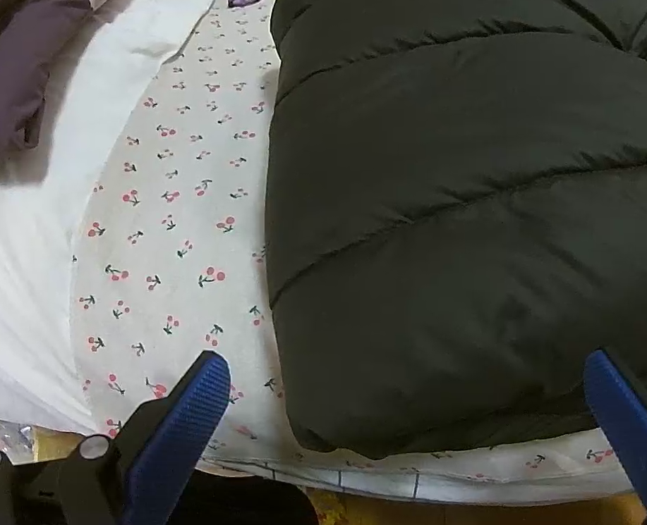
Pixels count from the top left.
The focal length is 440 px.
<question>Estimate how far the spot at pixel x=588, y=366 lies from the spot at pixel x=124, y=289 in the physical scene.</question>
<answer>0.286 m</answer>
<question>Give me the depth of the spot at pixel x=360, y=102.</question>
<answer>0.185 m</answer>
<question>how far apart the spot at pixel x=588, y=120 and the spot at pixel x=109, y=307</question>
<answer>0.307 m</answer>
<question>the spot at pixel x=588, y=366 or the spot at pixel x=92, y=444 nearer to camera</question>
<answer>the spot at pixel x=92, y=444</answer>
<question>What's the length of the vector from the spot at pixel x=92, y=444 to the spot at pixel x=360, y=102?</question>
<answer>0.168 m</answer>
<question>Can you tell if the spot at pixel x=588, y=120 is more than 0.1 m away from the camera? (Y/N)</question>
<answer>Y</answer>
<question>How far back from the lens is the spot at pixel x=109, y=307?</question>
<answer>0.284 m</answer>
